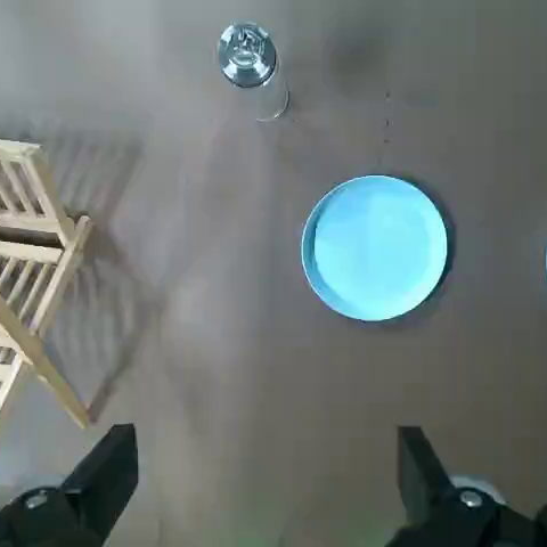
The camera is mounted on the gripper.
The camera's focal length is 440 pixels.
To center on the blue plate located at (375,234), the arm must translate right.
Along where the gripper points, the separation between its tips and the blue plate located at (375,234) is forty-three centimetres.
